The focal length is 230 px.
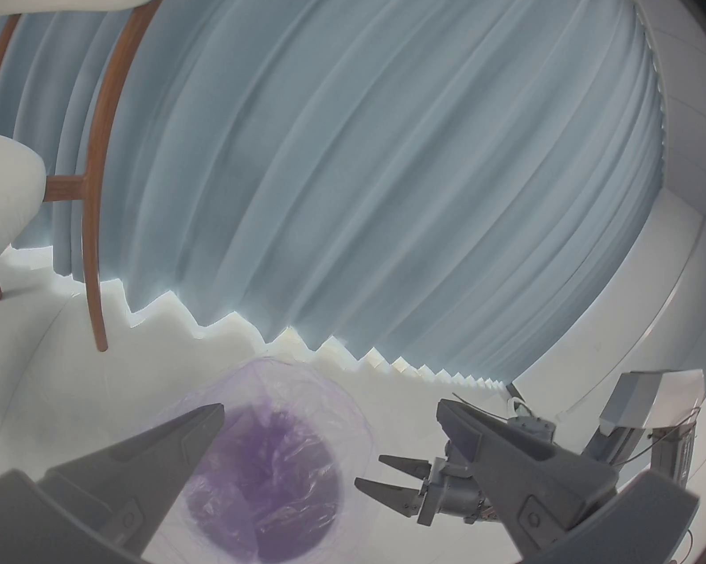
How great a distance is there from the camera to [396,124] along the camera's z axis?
17.44 inches

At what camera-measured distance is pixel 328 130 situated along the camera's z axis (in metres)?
0.454

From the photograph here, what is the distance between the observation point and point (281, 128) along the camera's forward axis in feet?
1.239

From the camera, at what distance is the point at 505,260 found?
843mm

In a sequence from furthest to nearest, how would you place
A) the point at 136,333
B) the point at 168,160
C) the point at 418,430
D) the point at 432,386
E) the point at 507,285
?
the point at 432,386, the point at 507,285, the point at 418,430, the point at 136,333, the point at 168,160

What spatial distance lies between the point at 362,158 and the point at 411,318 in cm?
65.4

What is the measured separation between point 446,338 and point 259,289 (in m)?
0.876

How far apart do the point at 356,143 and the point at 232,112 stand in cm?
27.7

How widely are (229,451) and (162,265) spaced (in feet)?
1.584

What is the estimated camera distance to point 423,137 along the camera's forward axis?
53.4 centimetres

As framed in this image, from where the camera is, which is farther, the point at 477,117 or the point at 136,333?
the point at 477,117

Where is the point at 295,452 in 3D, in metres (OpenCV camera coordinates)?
(-0.077, 0.242, 0.270)

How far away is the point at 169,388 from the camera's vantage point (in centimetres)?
38.9

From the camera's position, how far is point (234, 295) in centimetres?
60.6

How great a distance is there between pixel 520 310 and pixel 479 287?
0.488 meters

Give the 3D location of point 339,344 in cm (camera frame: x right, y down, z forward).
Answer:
(-5.3, 25.1, 90.4)

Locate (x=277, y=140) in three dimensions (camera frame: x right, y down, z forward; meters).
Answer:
(-0.137, -0.273, 0.385)

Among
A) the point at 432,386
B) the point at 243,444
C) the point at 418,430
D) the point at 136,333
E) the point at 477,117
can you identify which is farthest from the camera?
the point at 432,386

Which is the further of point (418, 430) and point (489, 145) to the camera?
point (418, 430)

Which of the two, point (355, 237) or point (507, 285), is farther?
point (507, 285)

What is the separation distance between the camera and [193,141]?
33.8cm

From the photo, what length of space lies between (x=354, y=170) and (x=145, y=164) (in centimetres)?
45.5

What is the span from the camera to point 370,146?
0.471 metres
